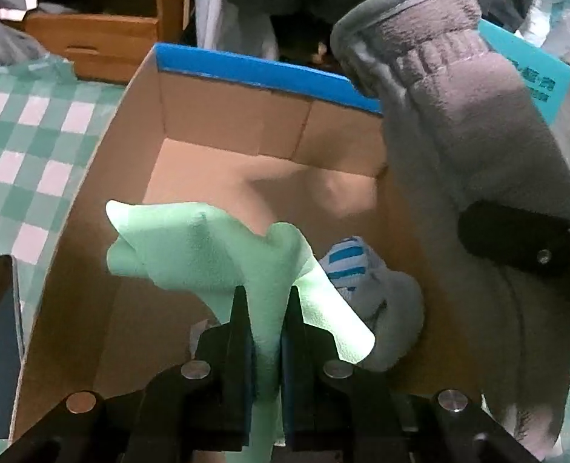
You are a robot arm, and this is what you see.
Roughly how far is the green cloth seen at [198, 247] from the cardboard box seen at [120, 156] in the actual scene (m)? Approx. 0.151 m.
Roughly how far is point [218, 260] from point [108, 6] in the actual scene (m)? Approx. 0.820 m.
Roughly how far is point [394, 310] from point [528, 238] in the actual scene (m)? Approx. 0.132 m.
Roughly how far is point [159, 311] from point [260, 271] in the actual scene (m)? Approx. 0.185 m.
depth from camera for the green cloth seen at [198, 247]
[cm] Approx. 11.3 cm.
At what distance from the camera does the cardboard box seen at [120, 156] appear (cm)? Approx. 22.7 cm.
